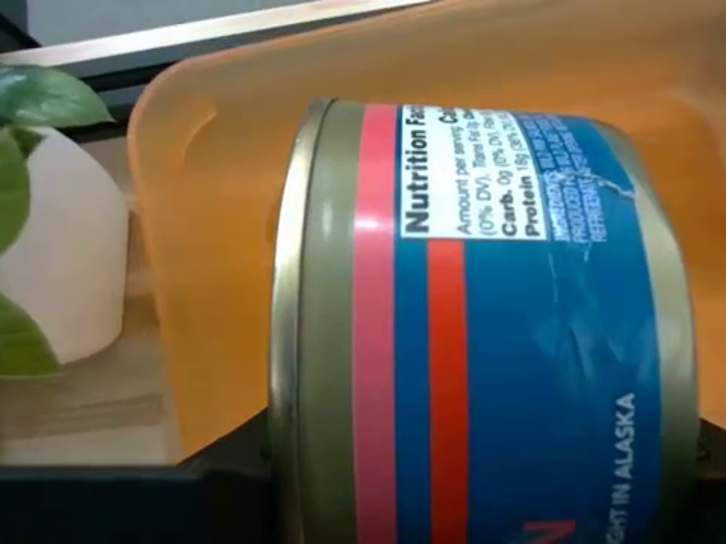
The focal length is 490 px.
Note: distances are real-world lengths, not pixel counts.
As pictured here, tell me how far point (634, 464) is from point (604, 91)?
15.8 cm

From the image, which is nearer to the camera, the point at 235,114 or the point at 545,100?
the point at 235,114

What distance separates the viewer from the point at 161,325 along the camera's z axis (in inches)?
4.39

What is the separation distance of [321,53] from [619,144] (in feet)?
0.277

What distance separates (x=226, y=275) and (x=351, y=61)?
82mm

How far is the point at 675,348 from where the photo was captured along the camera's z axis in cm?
4.9

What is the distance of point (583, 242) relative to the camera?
5.2 centimetres

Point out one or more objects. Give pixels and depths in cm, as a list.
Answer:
- blue-and-red labelled metal can (489, 324): 5.1 cm

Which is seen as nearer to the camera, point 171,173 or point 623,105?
point 171,173

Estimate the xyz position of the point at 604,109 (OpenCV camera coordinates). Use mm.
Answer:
(88, -59, 170)

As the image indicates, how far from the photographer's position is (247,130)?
0.152m

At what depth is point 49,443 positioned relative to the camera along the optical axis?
17.6 centimetres

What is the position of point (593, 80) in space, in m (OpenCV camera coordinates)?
(0.082, -0.068, 0.166)

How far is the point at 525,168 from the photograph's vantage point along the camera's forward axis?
0.059 meters

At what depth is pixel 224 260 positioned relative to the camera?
0.170 m

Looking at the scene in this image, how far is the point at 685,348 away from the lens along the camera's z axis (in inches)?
1.94

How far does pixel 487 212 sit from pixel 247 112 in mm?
107

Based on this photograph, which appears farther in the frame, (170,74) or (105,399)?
(105,399)
